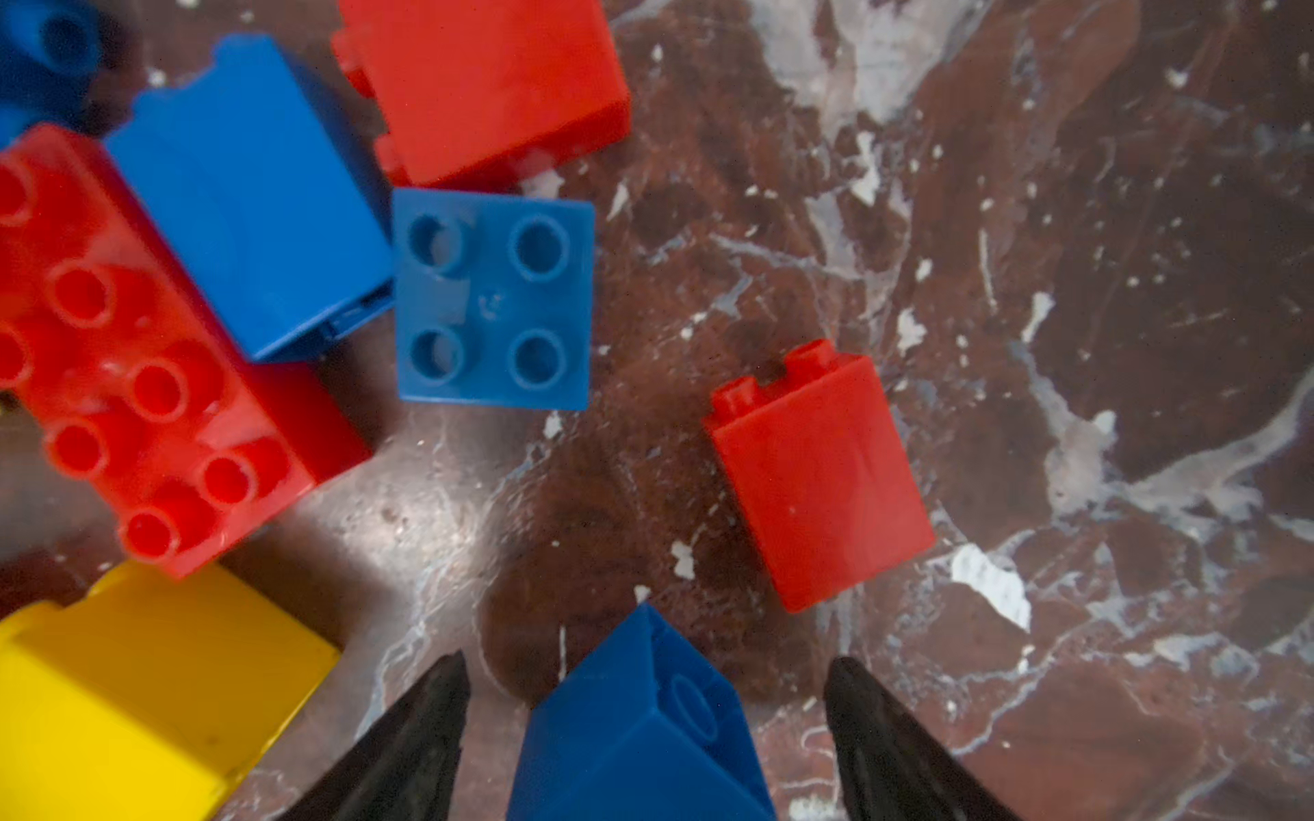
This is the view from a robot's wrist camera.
Input: Reading the image from its left edge, does the blue brick at (x=248, y=169) come later than the red lego at (x=805, y=437)?
Output: no
Input: If sunlight bounced off a mirror at the small blue lego at (x=495, y=258) and landed on the red lego at (x=805, y=437), which way in the frame would the reflected light travel, right or left?
Output: right
Input: If the picture were flipped upside down, would the red lego at (x=805, y=437) be below the small blue lego at (x=495, y=258)?
Output: no
Input: Tapping the small blue lego at (x=495, y=258) on its left side as the camera sees it: will that move the small blue lego at (x=495, y=258) away from the blue brick at (x=248, y=169)?
Output: yes
